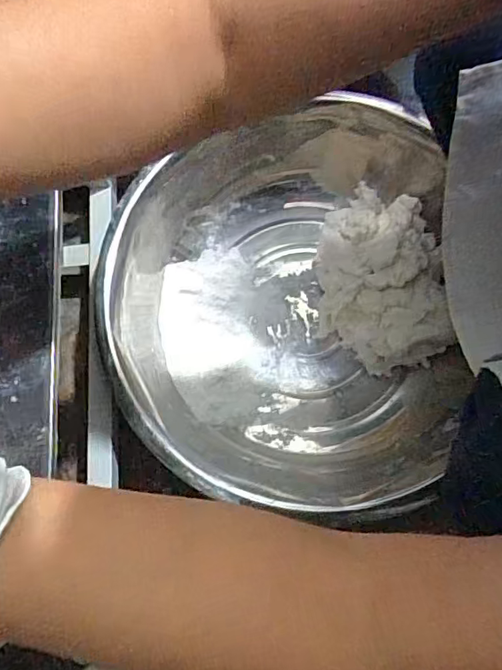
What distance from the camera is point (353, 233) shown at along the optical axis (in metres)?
0.599

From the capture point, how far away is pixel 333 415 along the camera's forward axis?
0.643 m

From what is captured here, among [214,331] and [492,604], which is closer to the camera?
[492,604]

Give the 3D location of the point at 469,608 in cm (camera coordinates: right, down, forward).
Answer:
(8.9, 11.2, 21.1)

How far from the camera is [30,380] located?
0.338m

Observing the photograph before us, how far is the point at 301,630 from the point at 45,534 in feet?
0.361

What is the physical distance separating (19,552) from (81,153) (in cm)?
15.3

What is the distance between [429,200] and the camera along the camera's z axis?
2.204ft

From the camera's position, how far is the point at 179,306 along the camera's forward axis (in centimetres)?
64.9

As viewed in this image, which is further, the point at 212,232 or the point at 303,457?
the point at 212,232

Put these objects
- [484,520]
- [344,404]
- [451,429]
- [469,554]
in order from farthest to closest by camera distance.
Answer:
[344,404]
[451,429]
[484,520]
[469,554]

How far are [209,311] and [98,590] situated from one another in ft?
1.612

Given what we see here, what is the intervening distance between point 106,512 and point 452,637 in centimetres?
14.7

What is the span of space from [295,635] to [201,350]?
46.0 cm

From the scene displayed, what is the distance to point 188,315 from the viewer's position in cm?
65.5

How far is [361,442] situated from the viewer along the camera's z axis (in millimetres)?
593

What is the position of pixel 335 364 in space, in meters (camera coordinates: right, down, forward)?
(0.108, 0.037, 0.665)

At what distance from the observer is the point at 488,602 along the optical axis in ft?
0.689

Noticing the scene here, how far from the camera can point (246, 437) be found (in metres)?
0.620

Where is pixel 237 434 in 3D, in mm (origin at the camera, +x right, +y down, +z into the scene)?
(-16, 118, 617)

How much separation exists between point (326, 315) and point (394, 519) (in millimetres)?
270

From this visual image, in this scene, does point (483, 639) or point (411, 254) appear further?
point (411, 254)

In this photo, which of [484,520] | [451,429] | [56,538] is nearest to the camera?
[56,538]
